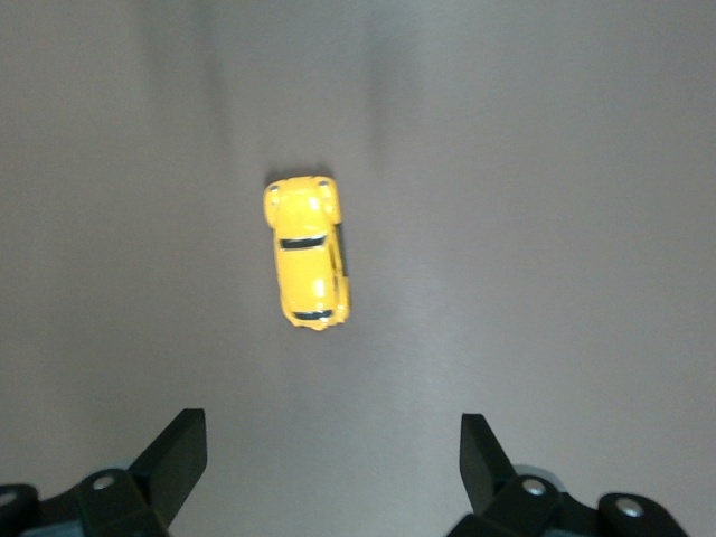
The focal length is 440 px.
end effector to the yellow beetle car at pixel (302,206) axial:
11.7 cm.
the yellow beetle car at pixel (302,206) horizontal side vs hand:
Left.
